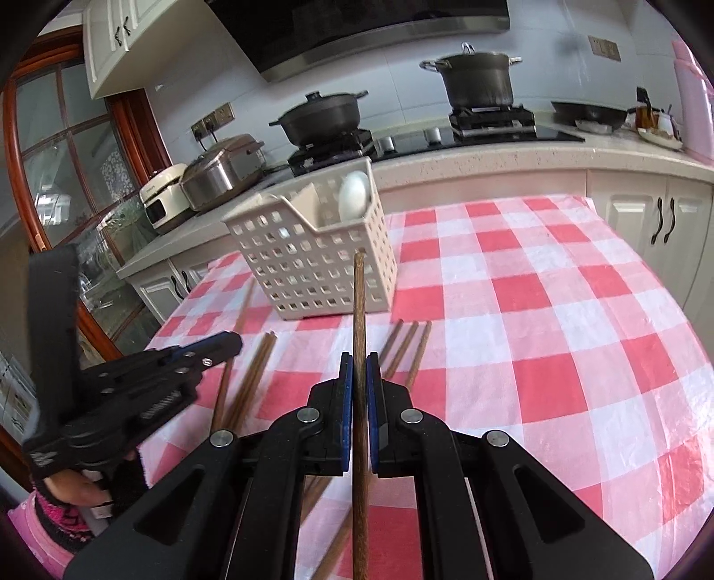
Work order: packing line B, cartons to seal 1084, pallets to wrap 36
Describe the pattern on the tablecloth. Red and white checks
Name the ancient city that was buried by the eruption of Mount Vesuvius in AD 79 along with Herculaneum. Pompeii
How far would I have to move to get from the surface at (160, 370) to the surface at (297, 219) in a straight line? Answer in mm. 171 mm.
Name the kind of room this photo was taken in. It was taken in a kitchen.
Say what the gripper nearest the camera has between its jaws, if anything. It has a single thin brown stick, which looks like a chopstick, upright between its jaws.
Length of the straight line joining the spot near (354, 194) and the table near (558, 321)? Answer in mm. 234 mm.
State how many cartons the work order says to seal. The work order says to seal 1084 cartons.
